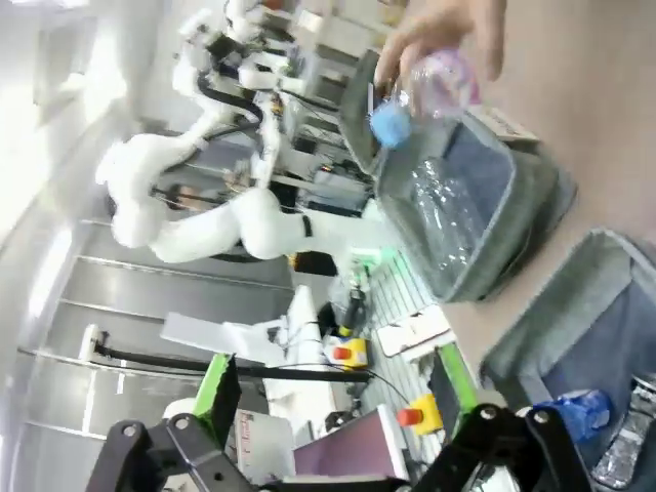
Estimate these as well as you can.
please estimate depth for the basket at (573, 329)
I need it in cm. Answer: Around 34.0 cm.
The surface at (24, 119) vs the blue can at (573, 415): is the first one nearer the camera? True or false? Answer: False
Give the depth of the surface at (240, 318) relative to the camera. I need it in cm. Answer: Somewhere near 356.2 cm.
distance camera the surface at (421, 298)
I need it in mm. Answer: It's 838 mm away.
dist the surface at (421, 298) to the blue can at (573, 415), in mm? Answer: Close to 573 mm.
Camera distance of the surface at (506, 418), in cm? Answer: Roughly 9.2 cm from the viewpoint.
